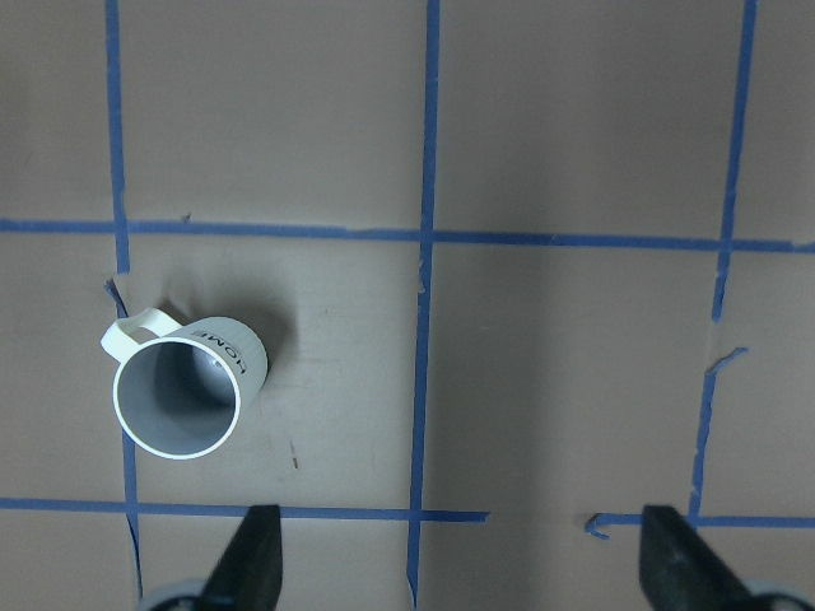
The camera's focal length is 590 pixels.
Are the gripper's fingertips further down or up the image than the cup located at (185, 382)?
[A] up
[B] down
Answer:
B
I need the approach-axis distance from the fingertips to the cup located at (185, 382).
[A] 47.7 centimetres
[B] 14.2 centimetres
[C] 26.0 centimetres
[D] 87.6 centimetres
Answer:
C
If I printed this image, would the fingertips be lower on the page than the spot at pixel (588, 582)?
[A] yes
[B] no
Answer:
B
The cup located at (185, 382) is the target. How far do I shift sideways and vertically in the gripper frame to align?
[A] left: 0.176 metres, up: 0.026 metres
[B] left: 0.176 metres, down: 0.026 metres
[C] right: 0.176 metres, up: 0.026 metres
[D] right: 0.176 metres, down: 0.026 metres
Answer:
B
